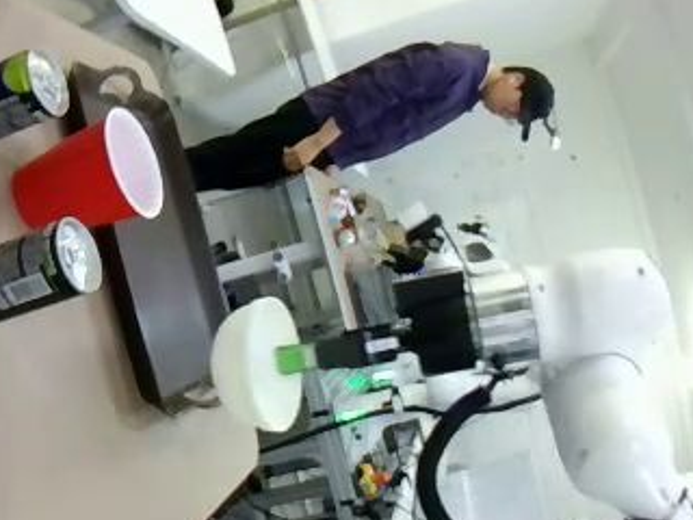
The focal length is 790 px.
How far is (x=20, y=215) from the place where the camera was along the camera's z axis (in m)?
0.740

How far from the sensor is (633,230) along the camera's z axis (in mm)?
5267

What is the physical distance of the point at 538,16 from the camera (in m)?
4.869

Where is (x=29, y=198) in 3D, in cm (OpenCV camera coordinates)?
(-31.1, -6.4, 73.1)

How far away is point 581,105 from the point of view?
17.540 feet

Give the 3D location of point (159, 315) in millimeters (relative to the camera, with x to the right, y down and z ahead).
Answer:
(-232, 68, 958)

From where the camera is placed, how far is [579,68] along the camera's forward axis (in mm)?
5372

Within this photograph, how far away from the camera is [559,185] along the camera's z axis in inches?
208.36

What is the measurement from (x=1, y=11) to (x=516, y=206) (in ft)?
15.471

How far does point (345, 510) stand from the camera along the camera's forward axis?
2.887 meters

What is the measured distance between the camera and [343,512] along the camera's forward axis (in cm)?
288.7

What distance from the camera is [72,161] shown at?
71.5cm

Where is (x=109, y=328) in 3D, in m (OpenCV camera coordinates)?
(-0.285, 0.082, 0.915)
